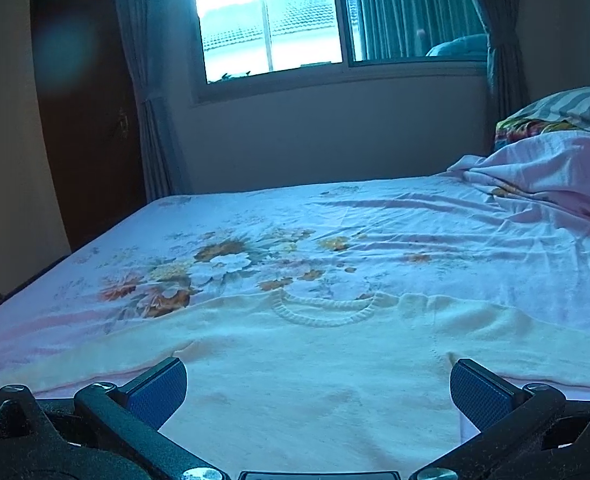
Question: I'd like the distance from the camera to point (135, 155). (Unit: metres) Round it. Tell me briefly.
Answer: About 2.3 m.

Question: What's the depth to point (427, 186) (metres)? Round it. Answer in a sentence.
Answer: Its depth is about 1.2 m.

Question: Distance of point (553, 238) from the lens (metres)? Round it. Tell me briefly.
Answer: About 0.7 m.

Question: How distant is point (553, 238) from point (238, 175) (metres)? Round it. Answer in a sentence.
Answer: They're about 1.8 m apart.

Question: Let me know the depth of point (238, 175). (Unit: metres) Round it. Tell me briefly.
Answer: 2.2 m or so.

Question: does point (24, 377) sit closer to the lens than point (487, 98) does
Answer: Yes

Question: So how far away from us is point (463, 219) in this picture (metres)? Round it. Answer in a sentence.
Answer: It's roughly 0.9 m from the lens.

